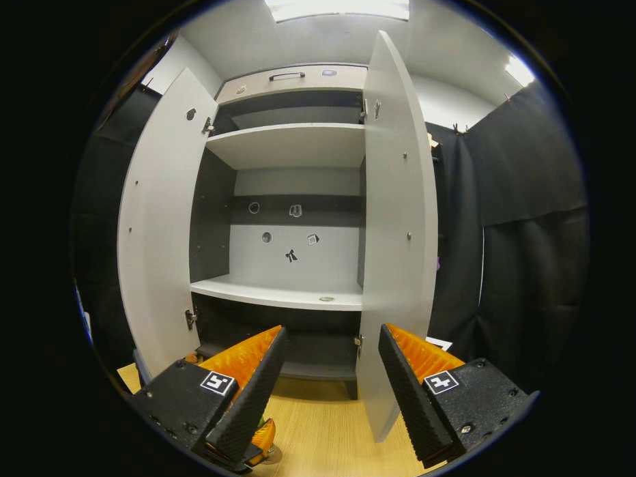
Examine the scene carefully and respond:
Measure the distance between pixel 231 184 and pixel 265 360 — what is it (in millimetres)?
786

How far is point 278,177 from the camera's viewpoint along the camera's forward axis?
2.514ft

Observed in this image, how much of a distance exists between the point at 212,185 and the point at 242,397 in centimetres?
70.1

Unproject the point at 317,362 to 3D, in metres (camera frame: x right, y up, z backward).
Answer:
(-0.006, -0.375, -0.463)

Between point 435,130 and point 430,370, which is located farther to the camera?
point 435,130

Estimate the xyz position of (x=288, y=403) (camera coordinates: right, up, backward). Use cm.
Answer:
(-8.4, -46.4, -34.3)

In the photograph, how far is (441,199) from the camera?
89.4 centimetres

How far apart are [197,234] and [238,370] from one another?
0.584m

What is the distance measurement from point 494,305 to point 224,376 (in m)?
1.230

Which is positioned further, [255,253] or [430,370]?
[255,253]

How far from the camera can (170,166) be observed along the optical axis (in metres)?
0.375

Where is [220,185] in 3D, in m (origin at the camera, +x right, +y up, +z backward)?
(-0.352, 0.223, -0.662)

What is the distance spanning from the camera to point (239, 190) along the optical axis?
0.785m

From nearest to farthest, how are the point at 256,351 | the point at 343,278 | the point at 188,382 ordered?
the point at 188,382, the point at 256,351, the point at 343,278

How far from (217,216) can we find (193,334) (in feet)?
1.486

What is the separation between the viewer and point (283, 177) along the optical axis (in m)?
0.763

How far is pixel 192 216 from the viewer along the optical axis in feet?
1.703

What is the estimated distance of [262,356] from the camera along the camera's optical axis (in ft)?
0.329

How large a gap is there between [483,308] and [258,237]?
1.235 meters

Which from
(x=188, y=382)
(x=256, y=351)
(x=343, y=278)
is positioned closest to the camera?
(x=188, y=382)

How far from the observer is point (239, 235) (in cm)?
78.0

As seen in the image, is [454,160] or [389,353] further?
[454,160]

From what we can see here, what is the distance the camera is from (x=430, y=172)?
16.1 centimetres
